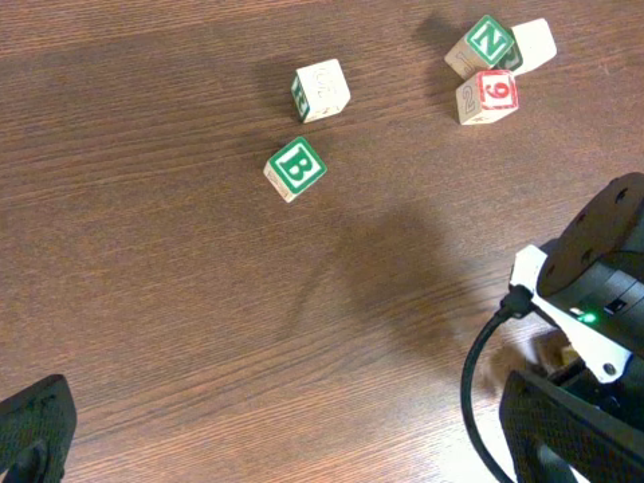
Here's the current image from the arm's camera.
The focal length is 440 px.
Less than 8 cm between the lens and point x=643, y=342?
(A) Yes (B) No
(B) No
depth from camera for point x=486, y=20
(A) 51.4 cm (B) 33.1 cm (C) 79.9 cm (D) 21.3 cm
(B) 33.1 cm
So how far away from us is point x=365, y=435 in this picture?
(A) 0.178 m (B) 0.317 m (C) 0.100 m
(B) 0.317 m
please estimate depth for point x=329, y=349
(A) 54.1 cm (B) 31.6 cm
(B) 31.6 cm
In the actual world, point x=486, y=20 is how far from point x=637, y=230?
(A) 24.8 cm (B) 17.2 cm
(A) 24.8 cm
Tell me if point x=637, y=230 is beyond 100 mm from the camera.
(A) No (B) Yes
(B) Yes
